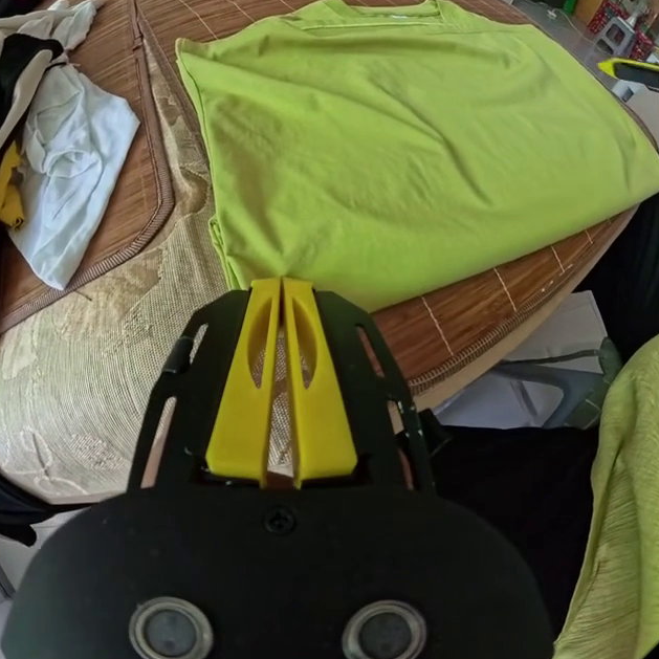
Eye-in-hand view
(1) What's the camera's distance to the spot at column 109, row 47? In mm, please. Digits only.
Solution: 233
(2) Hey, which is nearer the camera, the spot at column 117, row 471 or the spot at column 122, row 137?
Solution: spot at column 117, row 471
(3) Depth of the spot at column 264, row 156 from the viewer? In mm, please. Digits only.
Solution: 204
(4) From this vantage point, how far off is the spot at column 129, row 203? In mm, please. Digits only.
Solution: 203
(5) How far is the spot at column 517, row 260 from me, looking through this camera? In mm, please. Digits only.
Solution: 209
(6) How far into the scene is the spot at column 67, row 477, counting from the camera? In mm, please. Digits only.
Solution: 166
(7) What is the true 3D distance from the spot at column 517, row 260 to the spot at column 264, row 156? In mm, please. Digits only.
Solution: 217
